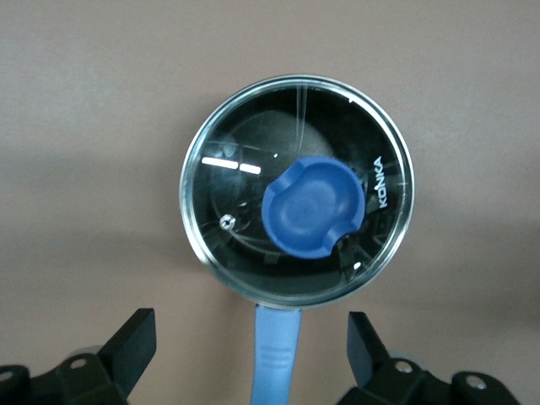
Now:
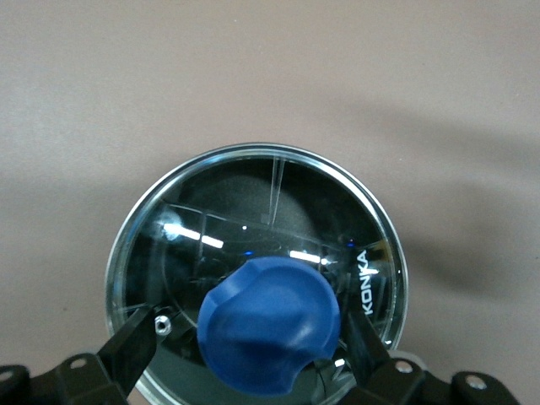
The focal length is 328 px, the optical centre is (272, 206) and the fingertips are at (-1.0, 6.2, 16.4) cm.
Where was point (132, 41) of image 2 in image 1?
out of view
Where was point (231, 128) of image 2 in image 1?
[257, 69]
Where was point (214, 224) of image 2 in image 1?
[250, 154]
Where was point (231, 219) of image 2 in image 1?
[264, 149]
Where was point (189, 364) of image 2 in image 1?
[247, 262]
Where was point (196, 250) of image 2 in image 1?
[237, 177]
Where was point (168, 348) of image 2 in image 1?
[230, 249]
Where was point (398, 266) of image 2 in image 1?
[408, 179]
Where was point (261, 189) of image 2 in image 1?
[287, 121]
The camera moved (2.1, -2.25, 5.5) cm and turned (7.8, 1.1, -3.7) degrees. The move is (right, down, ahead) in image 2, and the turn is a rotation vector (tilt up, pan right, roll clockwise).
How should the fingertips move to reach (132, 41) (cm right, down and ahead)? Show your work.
Same point in image 1: out of view, so can't triangulate
Depth: about 25.7 cm
Right of the camera = (x - centre x) * depth / focal length = (132 - 272) * 25.7 / 328 = -11.0 cm
Down from the camera = (y - centre y) * depth / focal length = (41 - 206) * 25.7 / 328 = -12.9 cm
Offset = (right, down, depth) - fingertips = (-11.0, -12.9, 25.7) - (-1.0, 6.2, 16.4) = (-10.0, -19.1, 9.3) cm
Between the fingers? no
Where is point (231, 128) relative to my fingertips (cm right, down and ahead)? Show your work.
Same point in image 1: (257, 69)
Lens distortion: small
With the camera's turn undone = (257, 69) rotated by (-7.8, -1.1, 3.7) degrees = (259, 118)
Shift in x = 259 - 231 = 28 px
Pixels from centre = 259 - 272 = -13 px
Depth = (focal length * move right - pixels from centre * move ahead) / shift = (328 * 2.1 - (-13) * 5.5) / 28 = (688.8 - (-71.5)) / 28 = 760.3 / 28 = 27.2 cm
Right of the camera = (x - centre x) * depth / focal length = (231 - 272) * 27.2 / 328 = -3.4 cm
Down from the camera = (y - centre y) * depth / focal length = (128 - 206) * 27.2 / 328 = -6.5 cm
Offset = (right, down, depth) - fingertips = (-3.4, -6.5, 27.2) - (-1.0, 6.2, 16.4) = (-2.4, -12.7, 10.8) cm
Between the fingers? no
